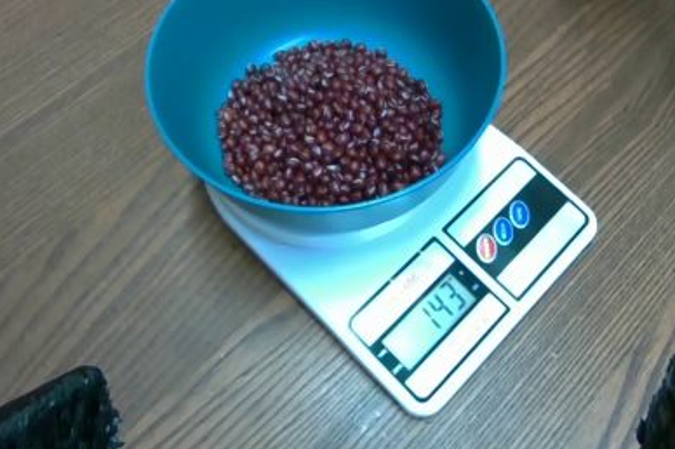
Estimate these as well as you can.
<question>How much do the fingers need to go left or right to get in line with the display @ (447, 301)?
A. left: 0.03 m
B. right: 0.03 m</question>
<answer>B</answer>
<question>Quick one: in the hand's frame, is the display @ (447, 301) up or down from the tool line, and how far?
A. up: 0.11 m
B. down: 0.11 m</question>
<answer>B</answer>
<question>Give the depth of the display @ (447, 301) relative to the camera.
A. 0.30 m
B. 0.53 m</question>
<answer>A</answer>
